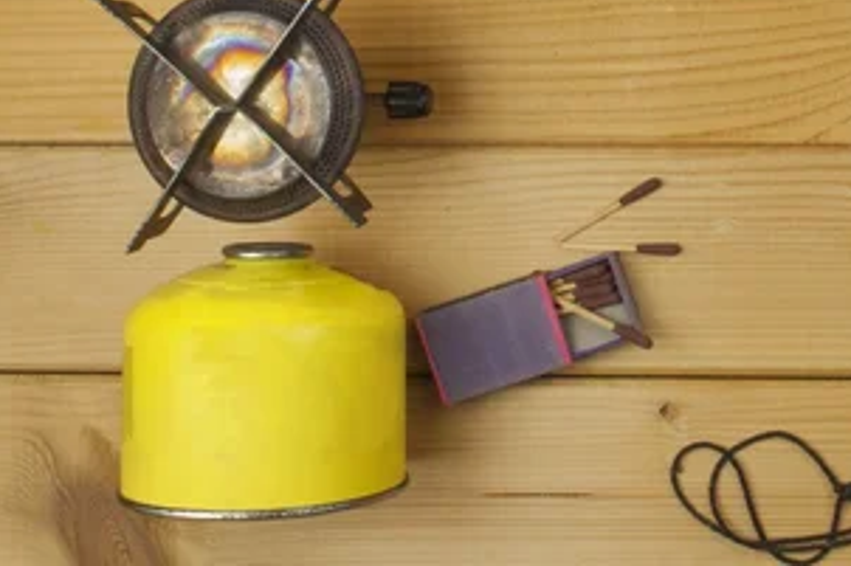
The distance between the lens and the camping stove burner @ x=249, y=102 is 114 cm.
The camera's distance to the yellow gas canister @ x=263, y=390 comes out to 112 cm.
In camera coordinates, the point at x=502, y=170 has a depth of 121 cm.
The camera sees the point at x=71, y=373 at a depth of 122 cm.
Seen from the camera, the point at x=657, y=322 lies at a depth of 121 cm.
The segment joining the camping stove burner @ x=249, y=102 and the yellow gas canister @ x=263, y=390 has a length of 11 cm.
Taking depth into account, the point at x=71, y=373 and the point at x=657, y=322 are 24 cm apart.
